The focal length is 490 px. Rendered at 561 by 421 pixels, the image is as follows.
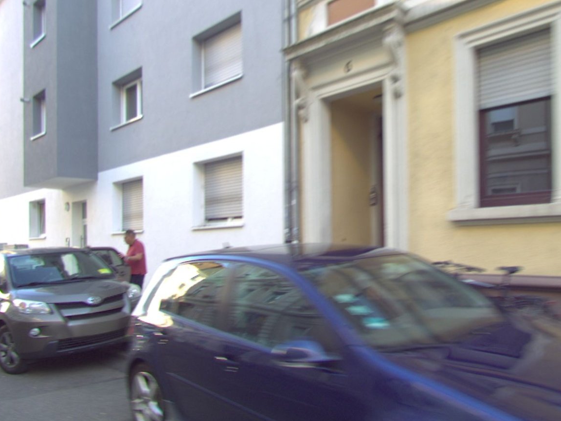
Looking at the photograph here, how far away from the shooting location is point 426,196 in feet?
20.7

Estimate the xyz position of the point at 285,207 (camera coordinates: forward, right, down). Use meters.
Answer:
(8.34, 0.11, -0.06)

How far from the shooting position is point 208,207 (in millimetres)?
10636

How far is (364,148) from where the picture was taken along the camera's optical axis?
8.68 meters

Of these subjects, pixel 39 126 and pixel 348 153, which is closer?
pixel 348 153

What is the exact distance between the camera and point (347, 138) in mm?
8427

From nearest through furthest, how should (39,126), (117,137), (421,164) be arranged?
(421,164), (117,137), (39,126)

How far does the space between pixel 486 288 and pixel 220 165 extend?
776cm

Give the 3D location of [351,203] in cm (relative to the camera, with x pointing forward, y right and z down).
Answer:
(835, 124, -11)

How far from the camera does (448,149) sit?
20.0 ft

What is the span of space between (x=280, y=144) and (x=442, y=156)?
10.4 feet

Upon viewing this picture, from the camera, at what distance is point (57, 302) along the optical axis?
634cm

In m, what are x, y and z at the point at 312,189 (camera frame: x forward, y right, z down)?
(7.89, 0.54, -0.34)

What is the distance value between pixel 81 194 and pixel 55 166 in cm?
166

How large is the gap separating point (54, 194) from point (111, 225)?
15.3ft

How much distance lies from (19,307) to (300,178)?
428 centimetres

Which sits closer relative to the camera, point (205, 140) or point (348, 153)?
point (348, 153)

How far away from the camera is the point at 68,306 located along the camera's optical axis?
645cm

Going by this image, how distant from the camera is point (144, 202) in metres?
12.3

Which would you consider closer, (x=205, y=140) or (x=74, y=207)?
(x=205, y=140)

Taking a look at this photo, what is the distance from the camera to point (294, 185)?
809 centimetres

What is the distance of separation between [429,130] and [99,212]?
10563 millimetres

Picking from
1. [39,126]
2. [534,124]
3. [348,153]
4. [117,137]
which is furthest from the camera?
[39,126]
